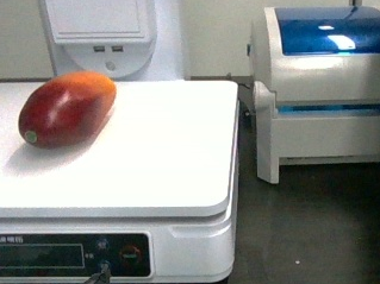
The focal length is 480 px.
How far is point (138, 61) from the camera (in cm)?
64.8
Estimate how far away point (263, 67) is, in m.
0.501
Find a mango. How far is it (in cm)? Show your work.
Pixel: (66, 108)
Endpoints: (19, 117), (113, 103)
Span in the image = √((113 − 19)² + (117 − 103)²) = 95 px
Actual span ≈ 8.7 cm
Distance from the camera = focal length × actual span ÷ span in the image = 480 × 8.7 ÷ 95 = 44.0 cm
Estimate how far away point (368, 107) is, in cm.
51.0
